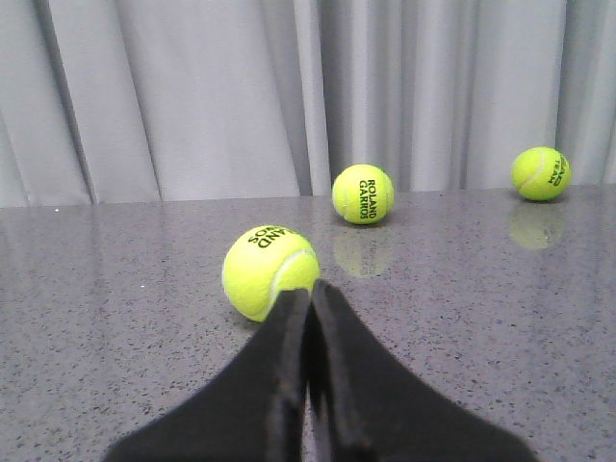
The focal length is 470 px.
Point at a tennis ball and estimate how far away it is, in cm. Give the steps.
Location: (270, 260)
Opposite edges: (226, 293), (308, 242)
Size in the image = sqrt((308 - 226)**2 + (293 - 242)**2) = 97 px
True size ~ 6.6 cm
Depth = focal length * true size / size in the image = 470 * 6.6 / 97 = 32.0 cm
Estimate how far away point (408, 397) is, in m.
0.070
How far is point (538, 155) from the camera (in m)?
0.566
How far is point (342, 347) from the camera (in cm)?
8.7
